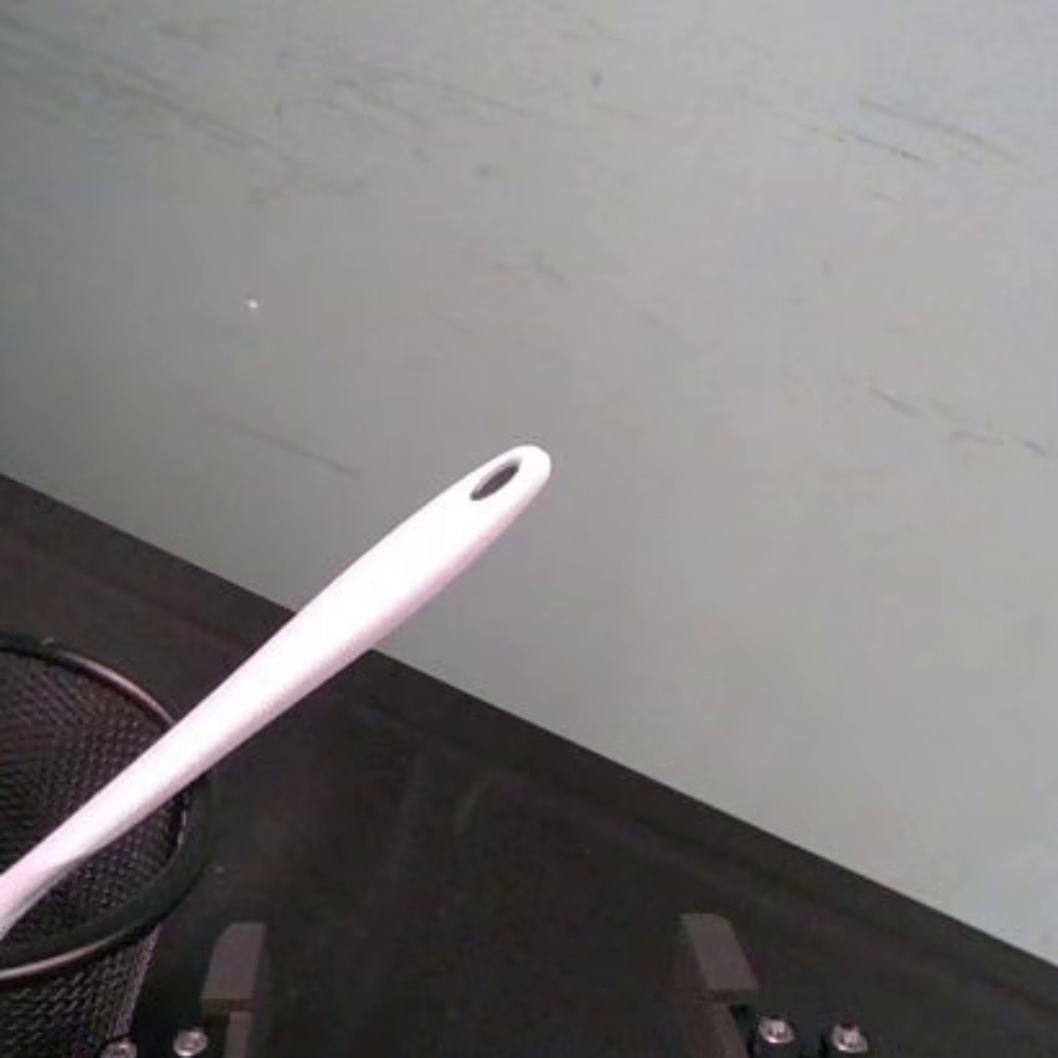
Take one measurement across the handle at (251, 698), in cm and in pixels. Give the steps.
Real size: about 12.7 cm
Opposite edges: (21, 890), (544, 454)
Size in pixels = sqrt((544 - 21)^2 + (890 - 454)^2) = 681 px
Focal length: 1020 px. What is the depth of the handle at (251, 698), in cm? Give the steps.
Depth = focal length * real size / size in pixels = 1020 * 12.7 / 681 = 19.0 cm
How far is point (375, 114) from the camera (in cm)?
66.2
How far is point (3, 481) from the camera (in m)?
0.464
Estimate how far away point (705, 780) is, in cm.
77.1
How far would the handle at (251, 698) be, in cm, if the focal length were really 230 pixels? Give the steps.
Depth = focal length * real size / size in pixels = 230 * 12.7 / 681 = 4.3 cm
